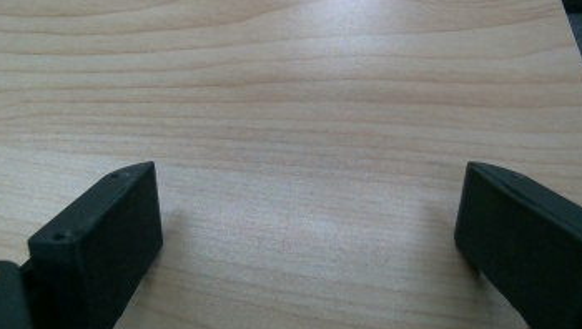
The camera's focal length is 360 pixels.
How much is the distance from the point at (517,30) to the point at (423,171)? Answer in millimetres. 77 mm
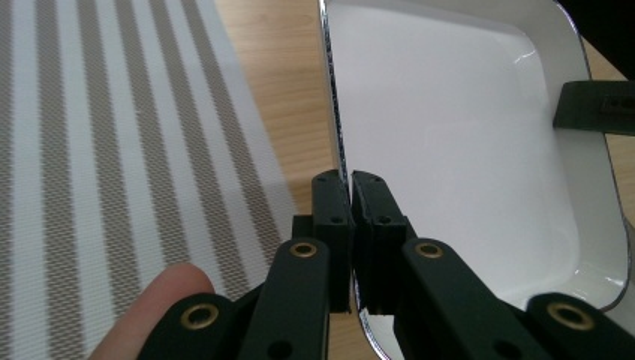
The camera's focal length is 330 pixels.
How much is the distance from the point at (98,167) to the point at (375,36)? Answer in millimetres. 156 mm
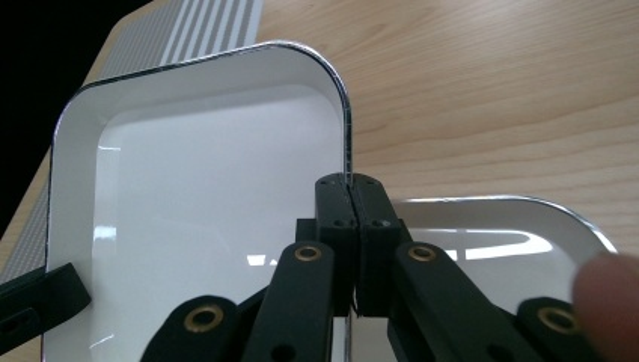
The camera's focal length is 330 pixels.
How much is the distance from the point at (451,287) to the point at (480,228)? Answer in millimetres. 110 mm
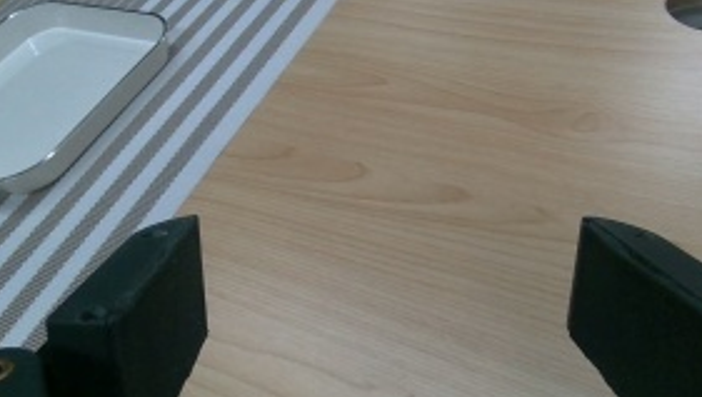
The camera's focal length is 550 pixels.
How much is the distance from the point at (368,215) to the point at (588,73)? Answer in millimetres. 133 mm
